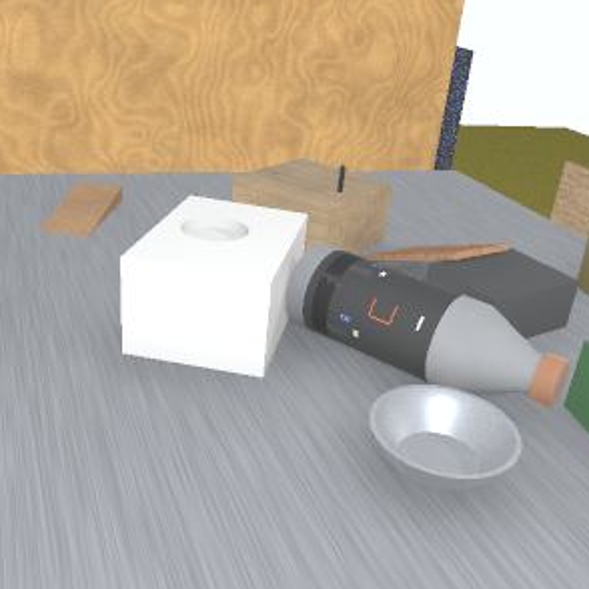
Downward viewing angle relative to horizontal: 26°
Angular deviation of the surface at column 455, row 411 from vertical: 37°
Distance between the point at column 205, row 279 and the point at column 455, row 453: 0.17 metres
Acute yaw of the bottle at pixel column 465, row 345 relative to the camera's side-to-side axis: 38°
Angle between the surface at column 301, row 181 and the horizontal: 0°
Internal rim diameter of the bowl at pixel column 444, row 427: 0.07 metres
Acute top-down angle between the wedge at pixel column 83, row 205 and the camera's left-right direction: 86°
